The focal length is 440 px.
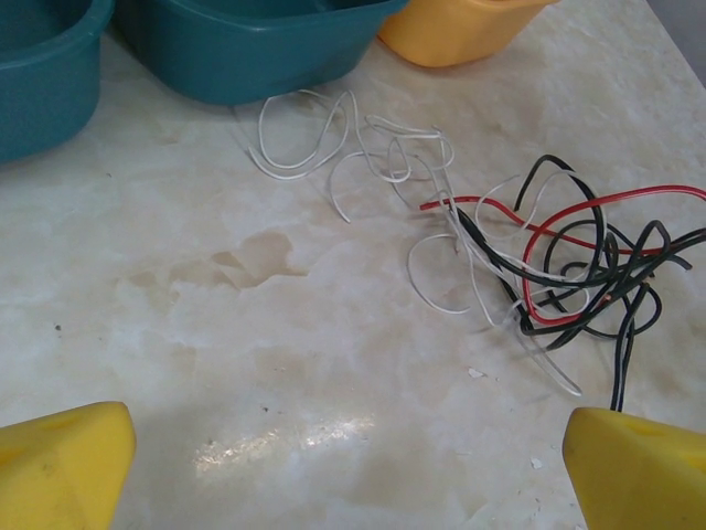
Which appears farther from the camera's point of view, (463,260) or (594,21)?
(594,21)

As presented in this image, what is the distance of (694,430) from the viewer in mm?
278

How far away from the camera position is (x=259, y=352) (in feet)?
0.64

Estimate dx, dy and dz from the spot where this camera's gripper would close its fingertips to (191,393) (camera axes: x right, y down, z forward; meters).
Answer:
(-0.064, 0.017, 0.083)

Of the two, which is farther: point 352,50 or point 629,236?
point 629,236

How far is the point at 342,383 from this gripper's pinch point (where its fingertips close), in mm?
111

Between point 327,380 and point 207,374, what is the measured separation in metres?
0.05

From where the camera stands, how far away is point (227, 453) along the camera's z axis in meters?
0.17

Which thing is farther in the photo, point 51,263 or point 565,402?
point 565,402

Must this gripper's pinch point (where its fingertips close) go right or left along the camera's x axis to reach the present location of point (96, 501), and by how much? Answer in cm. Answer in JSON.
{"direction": "left", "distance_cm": 4.9}

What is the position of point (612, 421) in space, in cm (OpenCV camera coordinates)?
(5.1, 2.9, 8.2)

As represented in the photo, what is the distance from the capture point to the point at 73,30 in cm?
14.7

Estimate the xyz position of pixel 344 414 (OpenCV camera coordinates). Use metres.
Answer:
(0.000, 0.066, 0.197)

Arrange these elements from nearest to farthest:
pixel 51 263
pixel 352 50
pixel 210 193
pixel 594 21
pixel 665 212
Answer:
pixel 51 263 < pixel 210 193 < pixel 352 50 < pixel 665 212 < pixel 594 21

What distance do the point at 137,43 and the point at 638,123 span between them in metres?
0.44

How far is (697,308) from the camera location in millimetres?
333

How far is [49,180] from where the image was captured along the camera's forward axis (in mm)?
189

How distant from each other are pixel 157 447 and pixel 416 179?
0.20 meters

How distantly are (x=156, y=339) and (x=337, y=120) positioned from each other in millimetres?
167

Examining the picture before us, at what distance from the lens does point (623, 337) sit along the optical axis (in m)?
0.28

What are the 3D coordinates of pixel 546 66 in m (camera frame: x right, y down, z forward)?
(0.184, -0.185, 0.394)

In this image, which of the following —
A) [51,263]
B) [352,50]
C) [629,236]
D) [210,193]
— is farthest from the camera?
[629,236]

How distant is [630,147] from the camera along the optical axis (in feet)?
1.29

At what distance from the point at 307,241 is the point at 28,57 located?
0.432ft

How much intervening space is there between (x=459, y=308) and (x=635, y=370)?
0.447ft

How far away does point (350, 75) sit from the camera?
0.29 metres

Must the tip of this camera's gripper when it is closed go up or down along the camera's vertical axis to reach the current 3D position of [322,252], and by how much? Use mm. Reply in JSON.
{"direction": "up", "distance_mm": 43}
